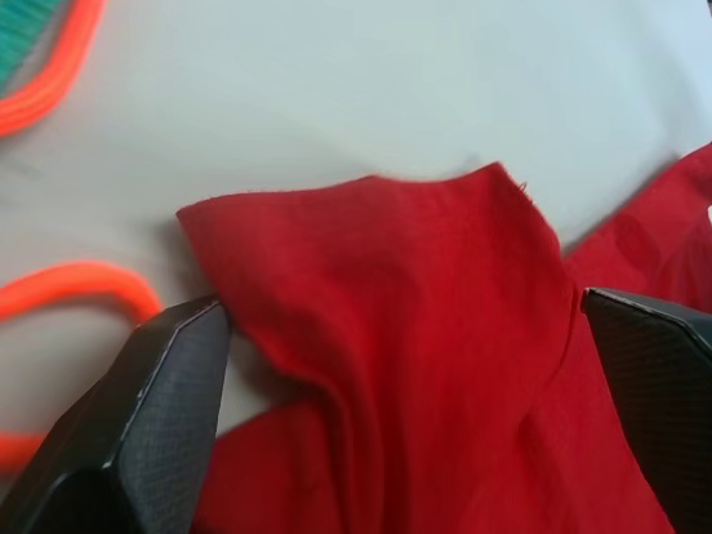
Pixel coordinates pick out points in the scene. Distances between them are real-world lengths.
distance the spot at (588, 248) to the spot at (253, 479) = 163 millimeters
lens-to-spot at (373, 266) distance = 108 millimeters
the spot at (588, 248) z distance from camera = 199 millimeters
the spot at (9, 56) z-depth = 78 millimeters
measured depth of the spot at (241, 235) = 91 millimeters
